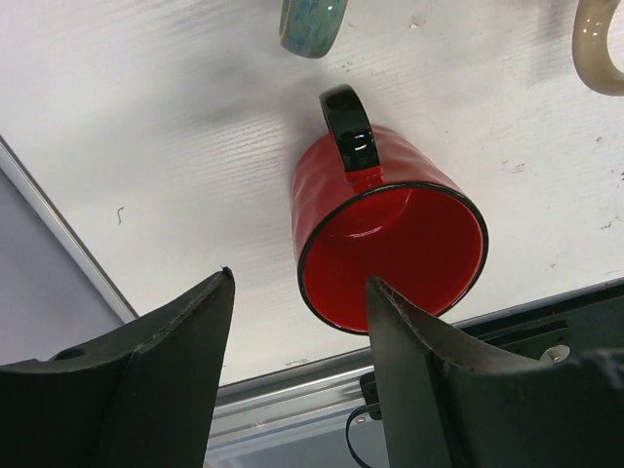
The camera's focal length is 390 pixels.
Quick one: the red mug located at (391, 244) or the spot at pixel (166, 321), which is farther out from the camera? red mug located at (391, 244)
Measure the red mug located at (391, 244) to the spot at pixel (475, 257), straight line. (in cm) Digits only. 7.0
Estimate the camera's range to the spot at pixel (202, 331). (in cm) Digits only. 11.0
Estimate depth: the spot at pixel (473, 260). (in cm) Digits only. 18.3
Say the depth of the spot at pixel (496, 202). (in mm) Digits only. 265
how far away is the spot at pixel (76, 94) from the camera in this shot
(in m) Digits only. 0.195
